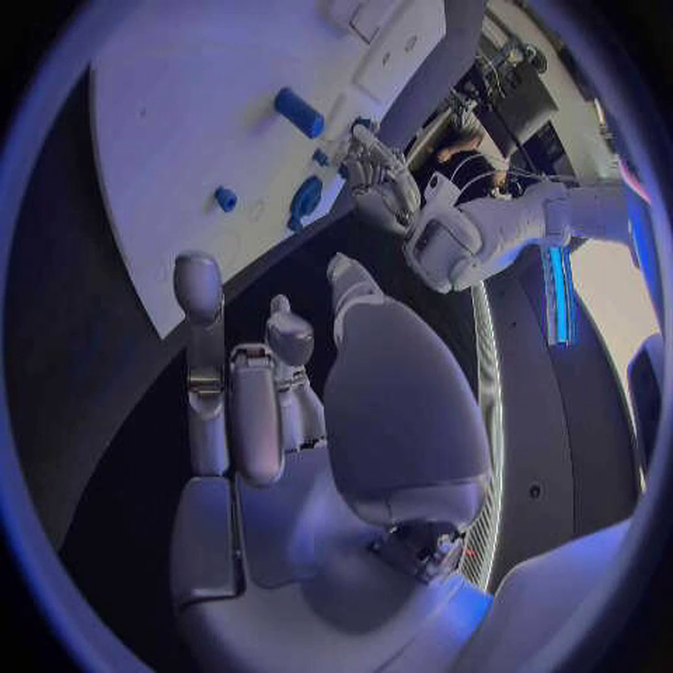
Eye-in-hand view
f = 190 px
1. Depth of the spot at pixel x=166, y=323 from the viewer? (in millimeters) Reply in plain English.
The spot at pixel x=166, y=323 has a depth from the camera of 162 millimeters.
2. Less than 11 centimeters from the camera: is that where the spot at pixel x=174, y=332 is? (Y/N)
N
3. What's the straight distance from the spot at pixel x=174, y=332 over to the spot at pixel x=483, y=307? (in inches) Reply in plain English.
Measured in 3D, the distance from the spot at pixel x=174, y=332 to the spot at pixel x=483, y=307 is 110.0 inches.
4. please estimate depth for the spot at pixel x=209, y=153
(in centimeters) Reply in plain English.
The spot at pixel x=209, y=153 has a depth from the camera of 8.2 centimeters.
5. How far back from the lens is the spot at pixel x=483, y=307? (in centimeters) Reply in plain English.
The distance from the camera to the spot at pixel x=483, y=307 is 195.8 centimeters.
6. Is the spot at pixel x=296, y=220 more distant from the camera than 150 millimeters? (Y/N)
Y
